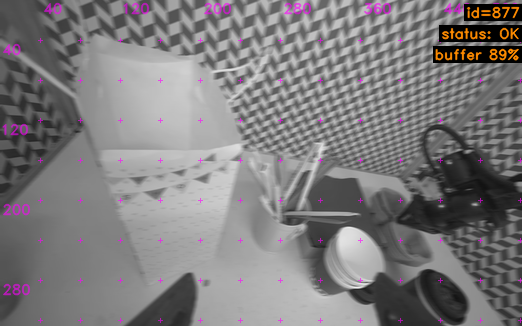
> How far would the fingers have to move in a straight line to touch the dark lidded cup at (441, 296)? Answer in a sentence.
From the end effector fingertips to the dark lidded cup at (441, 296) it is 16.7 inches.
